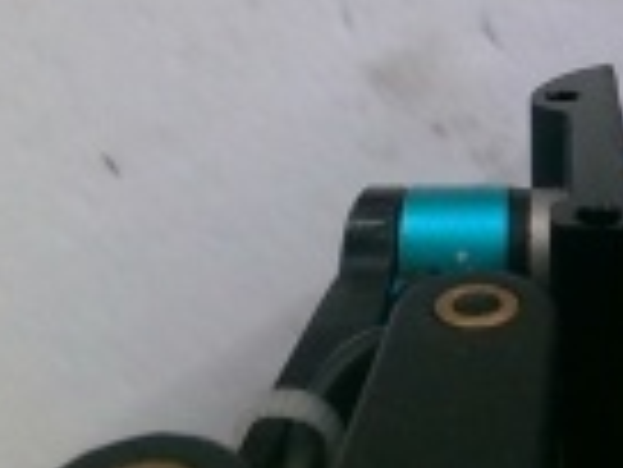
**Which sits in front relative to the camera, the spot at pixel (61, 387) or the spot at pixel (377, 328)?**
The spot at pixel (377, 328), I think.

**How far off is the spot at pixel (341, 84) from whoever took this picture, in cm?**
Estimated at 14.2 centimetres.

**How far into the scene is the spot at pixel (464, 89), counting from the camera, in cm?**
Depth: 14.0 centimetres.

